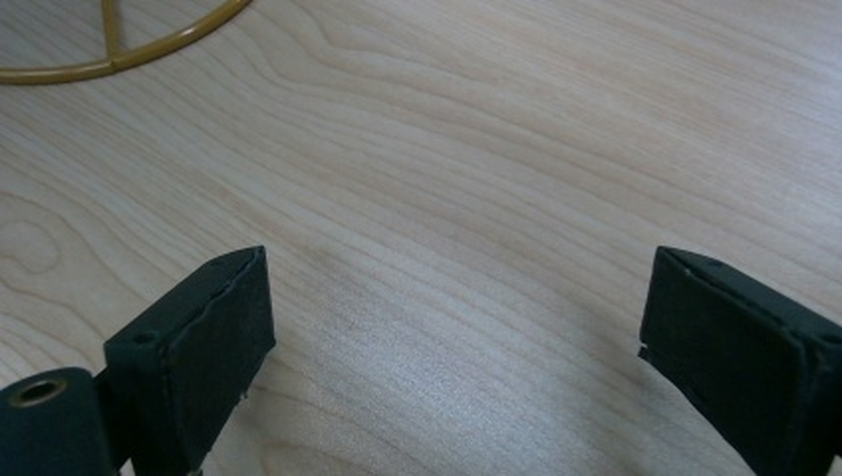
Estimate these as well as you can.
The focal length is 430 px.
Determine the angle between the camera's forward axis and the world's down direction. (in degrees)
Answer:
30
